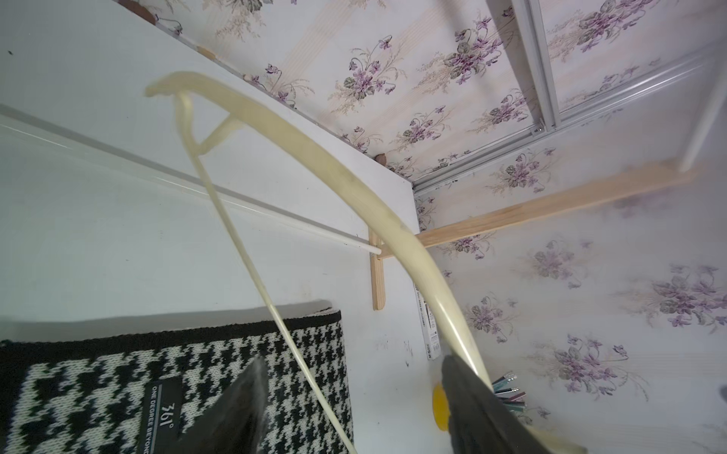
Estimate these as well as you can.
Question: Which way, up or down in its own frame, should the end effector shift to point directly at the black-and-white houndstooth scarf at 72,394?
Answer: down

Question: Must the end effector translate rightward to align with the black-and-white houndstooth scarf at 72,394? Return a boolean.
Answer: false

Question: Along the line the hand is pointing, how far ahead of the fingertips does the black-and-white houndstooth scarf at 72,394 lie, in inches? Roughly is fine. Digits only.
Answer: 2

